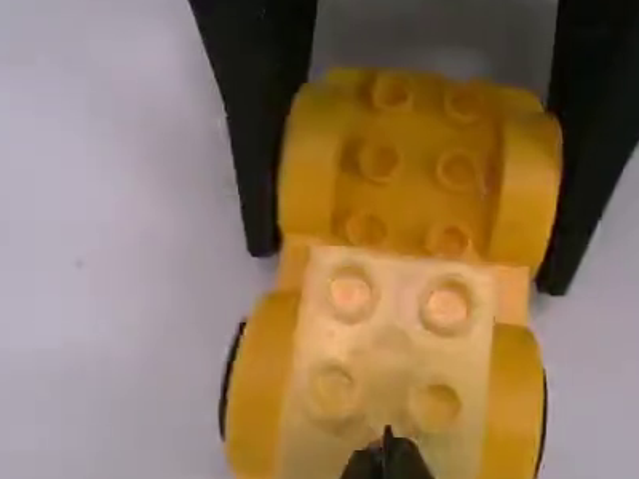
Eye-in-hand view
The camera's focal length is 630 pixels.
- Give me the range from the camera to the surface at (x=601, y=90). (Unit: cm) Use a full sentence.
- Measured from the camera, the surface at (x=601, y=90) is 10 cm away.
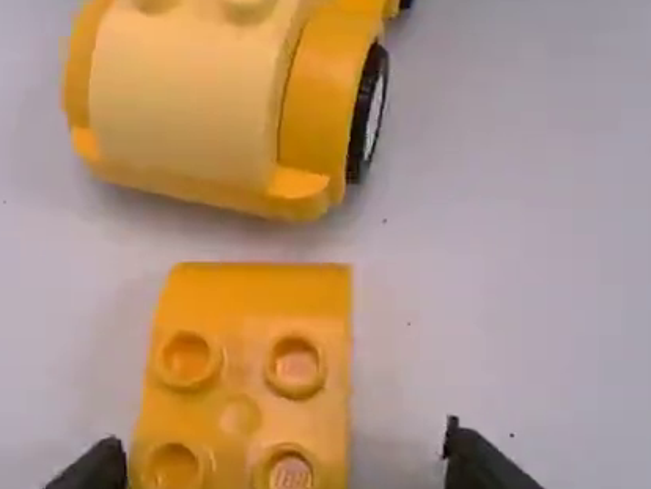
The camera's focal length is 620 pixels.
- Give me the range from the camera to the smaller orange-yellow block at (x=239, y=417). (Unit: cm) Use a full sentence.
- Measured from the camera, the smaller orange-yellow block at (x=239, y=417) is 9 cm away.
